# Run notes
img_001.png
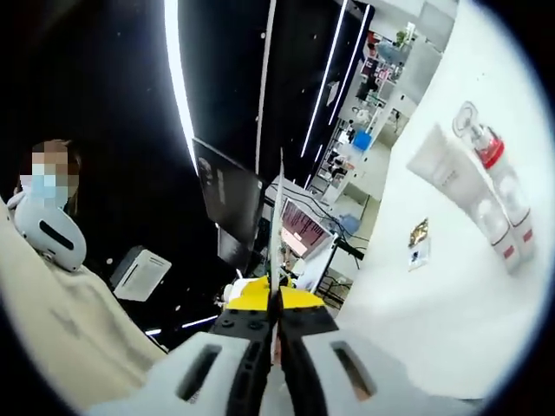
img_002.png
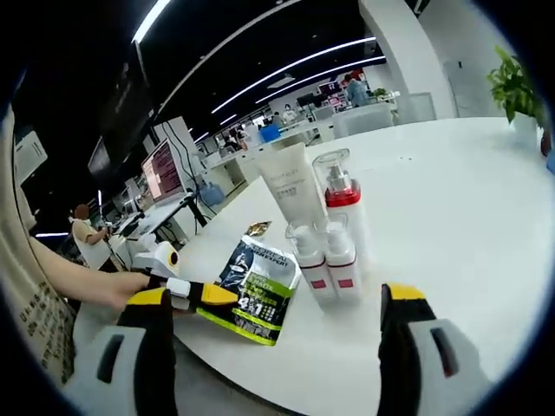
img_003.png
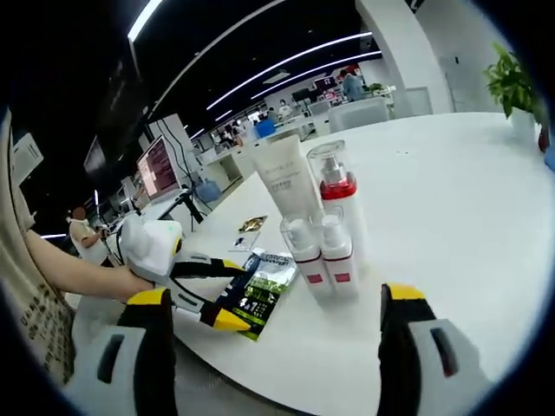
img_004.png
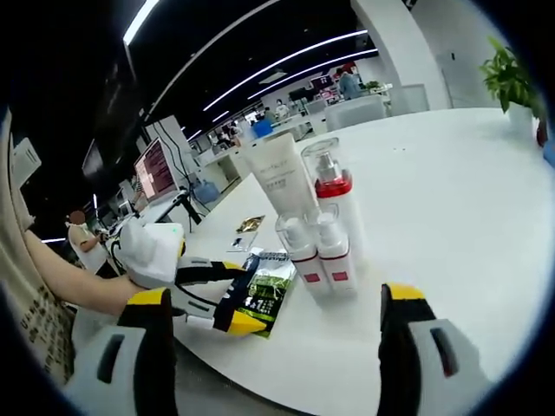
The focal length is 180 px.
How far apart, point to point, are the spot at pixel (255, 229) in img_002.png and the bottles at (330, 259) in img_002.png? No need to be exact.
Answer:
33 centimeters
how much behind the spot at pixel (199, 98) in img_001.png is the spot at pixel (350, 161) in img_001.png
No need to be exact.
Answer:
90 centimeters
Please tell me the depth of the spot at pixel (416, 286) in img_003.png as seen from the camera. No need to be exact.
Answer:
15 centimeters
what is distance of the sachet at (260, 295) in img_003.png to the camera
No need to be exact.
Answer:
25 centimeters
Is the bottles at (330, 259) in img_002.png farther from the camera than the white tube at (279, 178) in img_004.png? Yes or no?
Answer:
No
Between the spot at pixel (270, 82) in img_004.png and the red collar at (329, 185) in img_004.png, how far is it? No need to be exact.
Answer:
598 centimeters
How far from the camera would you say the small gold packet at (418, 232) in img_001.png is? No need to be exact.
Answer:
33 centimeters
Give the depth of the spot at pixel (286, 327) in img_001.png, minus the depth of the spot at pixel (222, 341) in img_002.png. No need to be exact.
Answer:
-13 centimeters
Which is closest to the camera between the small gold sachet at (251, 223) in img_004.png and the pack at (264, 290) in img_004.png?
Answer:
The pack
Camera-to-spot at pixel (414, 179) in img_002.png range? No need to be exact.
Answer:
33 centimeters
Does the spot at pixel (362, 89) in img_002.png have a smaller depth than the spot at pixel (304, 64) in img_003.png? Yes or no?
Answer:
Yes
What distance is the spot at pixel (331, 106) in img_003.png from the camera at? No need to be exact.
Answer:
286 centimeters
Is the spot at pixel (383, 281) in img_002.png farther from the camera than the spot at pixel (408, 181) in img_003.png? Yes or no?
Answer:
No
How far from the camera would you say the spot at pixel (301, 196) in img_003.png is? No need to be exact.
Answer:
20 centimeters
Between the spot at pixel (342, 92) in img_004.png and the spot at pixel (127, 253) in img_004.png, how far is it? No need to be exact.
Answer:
423 centimeters
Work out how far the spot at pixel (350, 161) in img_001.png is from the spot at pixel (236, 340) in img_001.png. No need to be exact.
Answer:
309 centimeters
